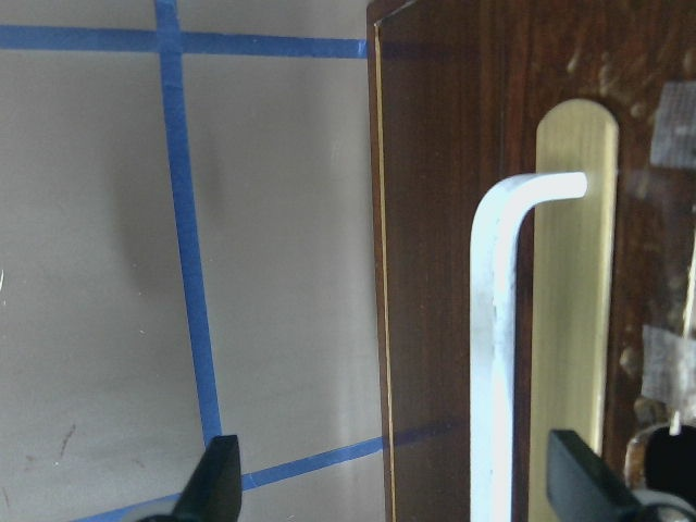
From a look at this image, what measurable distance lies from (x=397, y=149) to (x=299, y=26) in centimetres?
8.5

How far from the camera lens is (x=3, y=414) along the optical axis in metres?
0.240

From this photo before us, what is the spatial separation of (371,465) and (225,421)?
104 mm

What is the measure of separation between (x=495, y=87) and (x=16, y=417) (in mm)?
261

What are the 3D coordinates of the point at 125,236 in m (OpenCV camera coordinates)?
(-0.110, -0.013, 0.247)

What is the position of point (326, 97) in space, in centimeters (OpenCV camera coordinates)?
(-1.3, -9.0, 27.5)

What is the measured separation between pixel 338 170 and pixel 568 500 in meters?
0.201

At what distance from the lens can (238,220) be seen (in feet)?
0.876

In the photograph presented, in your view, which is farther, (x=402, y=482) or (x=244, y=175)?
(x=402, y=482)

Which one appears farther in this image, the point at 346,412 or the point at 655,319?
the point at 346,412

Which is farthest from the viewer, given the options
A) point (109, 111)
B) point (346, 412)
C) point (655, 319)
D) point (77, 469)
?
point (346, 412)

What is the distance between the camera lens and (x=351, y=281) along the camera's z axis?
0.299m

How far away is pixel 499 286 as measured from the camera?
0.143 m

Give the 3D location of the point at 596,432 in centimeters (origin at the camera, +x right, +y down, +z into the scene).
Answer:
(7.7, 5.3, 15.9)

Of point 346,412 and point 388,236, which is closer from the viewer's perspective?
point 388,236

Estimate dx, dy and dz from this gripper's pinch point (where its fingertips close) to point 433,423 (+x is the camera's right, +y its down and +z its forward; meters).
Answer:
(0.028, 0.022, 0.090)

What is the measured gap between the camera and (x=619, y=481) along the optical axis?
0.378 feet

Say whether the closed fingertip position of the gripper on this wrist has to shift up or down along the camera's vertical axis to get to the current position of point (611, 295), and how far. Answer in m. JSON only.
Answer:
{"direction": "up", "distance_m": 0.048}

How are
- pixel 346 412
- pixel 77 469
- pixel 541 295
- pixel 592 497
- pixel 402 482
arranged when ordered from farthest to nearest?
pixel 346 412 > pixel 402 482 > pixel 77 469 > pixel 541 295 > pixel 592 497

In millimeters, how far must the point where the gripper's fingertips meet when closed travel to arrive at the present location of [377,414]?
167

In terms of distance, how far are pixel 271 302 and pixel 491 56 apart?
168 mm

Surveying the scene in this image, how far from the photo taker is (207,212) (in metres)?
0.260

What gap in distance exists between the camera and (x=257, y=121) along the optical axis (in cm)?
26.2

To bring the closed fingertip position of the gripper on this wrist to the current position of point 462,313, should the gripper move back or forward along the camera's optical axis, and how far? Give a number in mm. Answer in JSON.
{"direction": "forward", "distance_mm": 57}

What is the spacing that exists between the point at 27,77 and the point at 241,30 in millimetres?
99

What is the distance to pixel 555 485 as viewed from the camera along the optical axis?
14.1 cm

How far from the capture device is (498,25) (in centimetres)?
17.9
